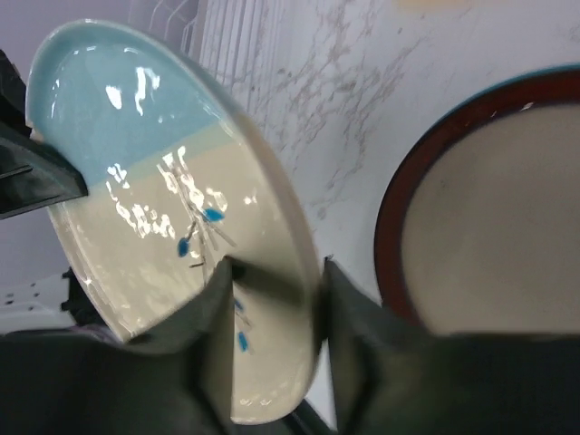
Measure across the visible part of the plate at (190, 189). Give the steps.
Actual size ≈ 18.1 cm
Opposite edges: (72, 23), (283, 414)
Apparent size = √((283 − 72)² + (414 − 23)²) = 444 px
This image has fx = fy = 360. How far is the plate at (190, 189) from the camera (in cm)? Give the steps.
Depth = focal length × actual size ÷ apparent size = 360 × 18.1 ÷ 444 = 14.7 cm
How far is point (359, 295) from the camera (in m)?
0.101
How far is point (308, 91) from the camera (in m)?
0.413
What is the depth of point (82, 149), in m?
0.183
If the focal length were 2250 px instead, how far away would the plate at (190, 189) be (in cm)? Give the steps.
Depth = focal length × actual size ÷ apparent size = 2250 × 18.1 ÷ 444 = 91.7 cm
